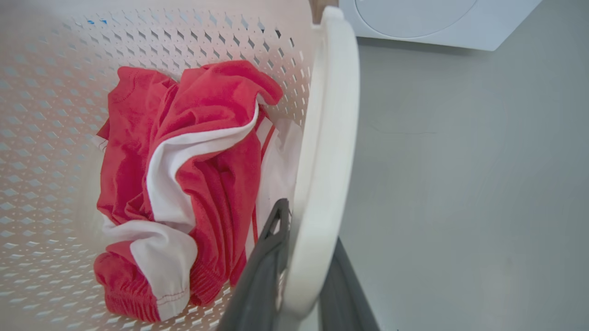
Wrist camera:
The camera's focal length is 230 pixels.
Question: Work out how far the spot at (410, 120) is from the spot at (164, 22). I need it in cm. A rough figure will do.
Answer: about 24 cm

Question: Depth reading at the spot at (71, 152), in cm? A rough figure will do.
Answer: about 23 cm

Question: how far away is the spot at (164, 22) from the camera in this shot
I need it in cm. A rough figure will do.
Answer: about 17 cm

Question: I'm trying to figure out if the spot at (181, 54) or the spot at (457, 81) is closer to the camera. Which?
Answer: the spot at (181, 54)

